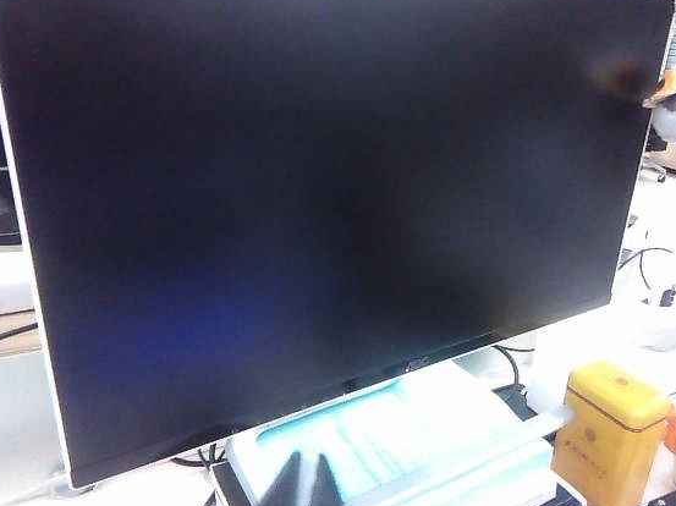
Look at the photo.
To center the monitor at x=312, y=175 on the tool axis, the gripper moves 2.6 centimeters left and 6.0 centimeters down.
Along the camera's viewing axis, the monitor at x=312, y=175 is 36.3 centimeters out.
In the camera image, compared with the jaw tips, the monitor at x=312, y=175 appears higher.
